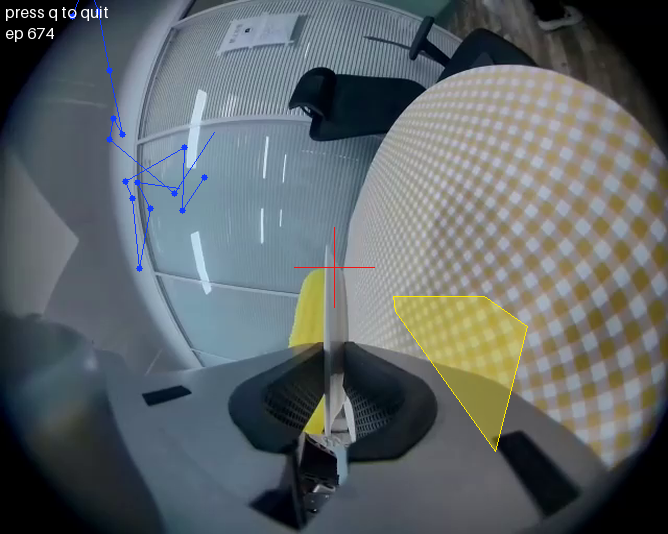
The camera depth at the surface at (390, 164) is 0.36 meters.
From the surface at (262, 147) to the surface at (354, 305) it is 0.90 meters.
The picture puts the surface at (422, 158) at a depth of 0.23 meters.
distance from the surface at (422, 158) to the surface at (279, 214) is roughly 0.78 meters
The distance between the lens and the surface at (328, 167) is 0.75 meters.
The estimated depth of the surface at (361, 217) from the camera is 0.61 meters.
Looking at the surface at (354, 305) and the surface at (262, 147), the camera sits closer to the surface at (354, 305).
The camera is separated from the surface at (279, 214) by 0.84 meters.
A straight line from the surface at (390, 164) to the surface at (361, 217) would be 0.26 meters long.
